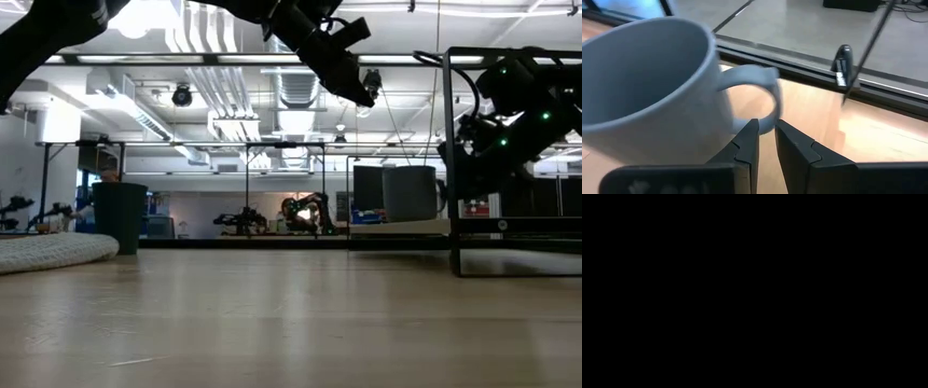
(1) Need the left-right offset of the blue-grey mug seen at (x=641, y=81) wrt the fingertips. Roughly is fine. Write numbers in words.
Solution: Left by ten centimetres.
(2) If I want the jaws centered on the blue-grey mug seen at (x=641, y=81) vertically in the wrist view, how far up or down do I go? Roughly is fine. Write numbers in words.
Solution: Up by two centimetres.
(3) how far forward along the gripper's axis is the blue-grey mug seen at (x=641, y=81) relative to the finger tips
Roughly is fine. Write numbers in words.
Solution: Three centimetres.
